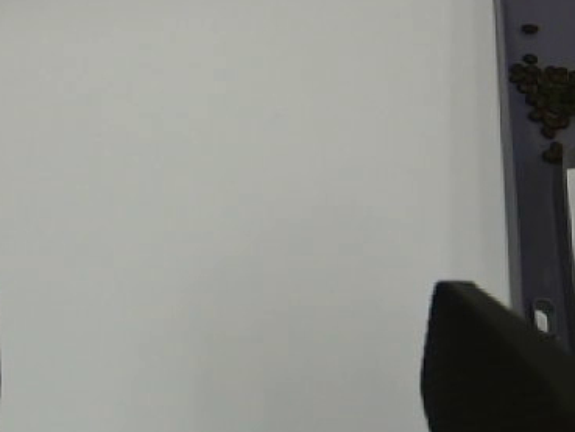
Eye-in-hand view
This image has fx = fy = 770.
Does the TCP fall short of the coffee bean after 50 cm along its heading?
Nope.

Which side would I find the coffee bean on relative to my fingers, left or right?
From what I can see, right.

